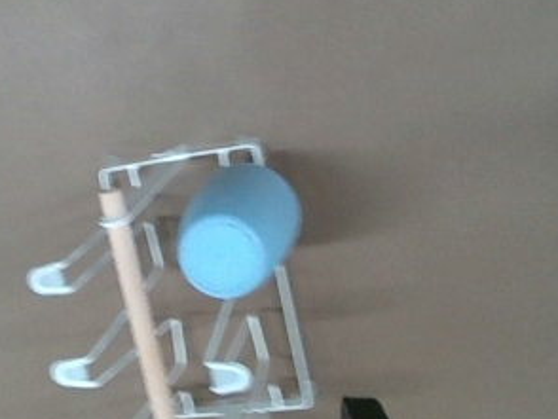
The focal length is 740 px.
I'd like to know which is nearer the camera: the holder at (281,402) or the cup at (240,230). The cup.
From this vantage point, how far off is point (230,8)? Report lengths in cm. 55.9 cm.
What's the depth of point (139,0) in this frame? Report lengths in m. 0.564 m.
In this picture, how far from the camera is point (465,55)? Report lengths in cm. 55.4 cm.
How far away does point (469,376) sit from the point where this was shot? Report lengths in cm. 62.4 cm.
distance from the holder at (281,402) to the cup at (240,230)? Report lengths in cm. 25.6 cm.
